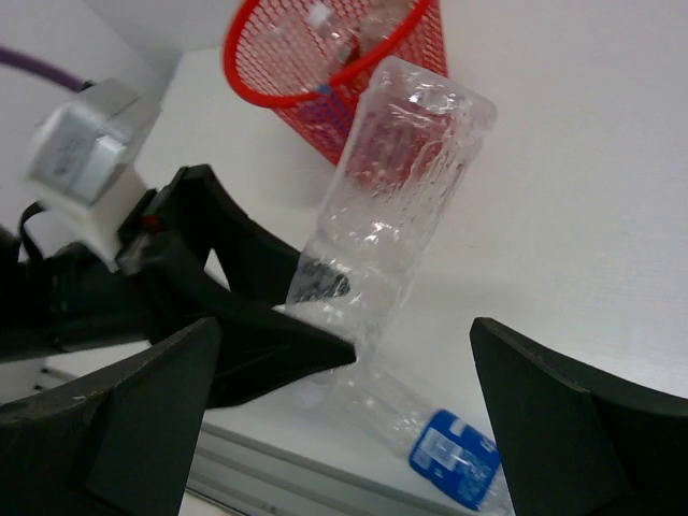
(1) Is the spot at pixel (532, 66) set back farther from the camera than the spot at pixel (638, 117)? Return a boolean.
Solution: true
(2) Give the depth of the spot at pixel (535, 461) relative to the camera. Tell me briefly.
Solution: The depth is 0.099 m.
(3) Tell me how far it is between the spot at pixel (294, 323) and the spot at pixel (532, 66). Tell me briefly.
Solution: Roughly 0.510 m in a straight line.
